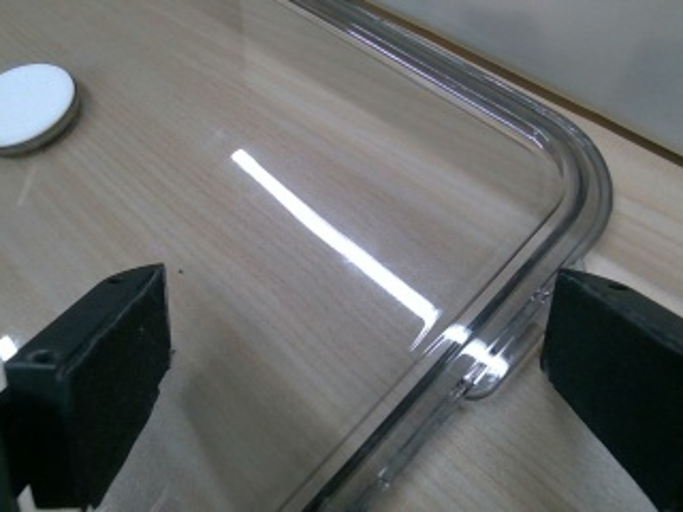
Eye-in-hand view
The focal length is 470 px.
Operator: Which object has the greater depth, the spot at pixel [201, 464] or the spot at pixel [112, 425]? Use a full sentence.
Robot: Of the two, the spot at pixel [201, 464] and the spot at pixel [112, 425], the farther is the spot at pixel [201, 464].
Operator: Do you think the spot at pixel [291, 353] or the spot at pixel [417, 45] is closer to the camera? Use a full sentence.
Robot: Comparing the spot at pixel [291, 353] and the spot at pixel [417, 45], the smaller distance from the camera belongs to the spot at pixel [291, 353].
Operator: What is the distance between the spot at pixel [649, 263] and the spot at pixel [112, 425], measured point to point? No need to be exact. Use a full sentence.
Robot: In the real scene, the spot at pixel [649, 263] and the spot at pixel [112, 425] are separated by 12cm, point to point.
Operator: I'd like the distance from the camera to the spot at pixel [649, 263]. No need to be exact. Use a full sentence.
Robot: The estimated depth of the spot at pixel [649, 263] from the camera is 11cm.
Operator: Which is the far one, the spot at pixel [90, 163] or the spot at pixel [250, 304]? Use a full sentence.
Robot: In this photo, of the spot at pixel [90, 163] and the spot at pixel [250, 304], the more distant one is the spot at pixel [90, 163].
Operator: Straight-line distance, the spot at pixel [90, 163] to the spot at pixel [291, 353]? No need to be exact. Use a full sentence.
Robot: From the spot at pixel [90, 163] to the spot at pixel [291, 353] it is 9cm.
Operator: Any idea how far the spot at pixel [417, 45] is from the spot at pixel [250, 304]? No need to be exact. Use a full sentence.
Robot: The distance separating the spot at pixel [417, 45] and the spot at pixel [250, 304] is roughly 10cm.
